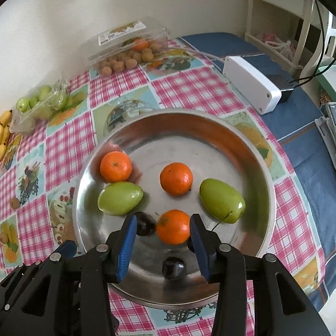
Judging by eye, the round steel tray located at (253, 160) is 16 cm from the camera.
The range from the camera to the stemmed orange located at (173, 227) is 14 cm.
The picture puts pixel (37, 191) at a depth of 22 cm.
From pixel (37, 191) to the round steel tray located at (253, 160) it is 35 cm.
